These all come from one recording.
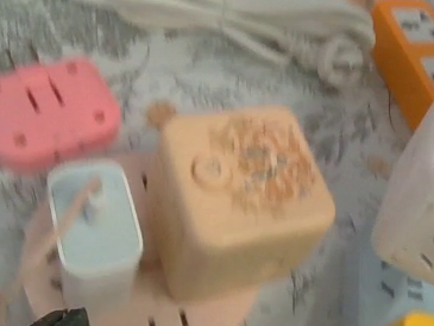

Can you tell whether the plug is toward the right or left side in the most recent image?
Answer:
left
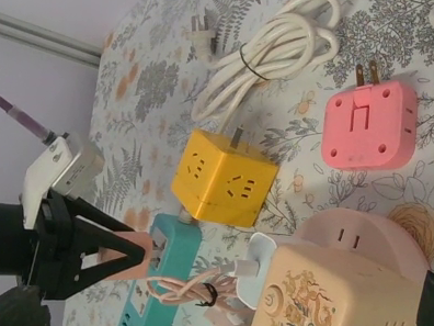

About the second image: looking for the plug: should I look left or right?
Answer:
right
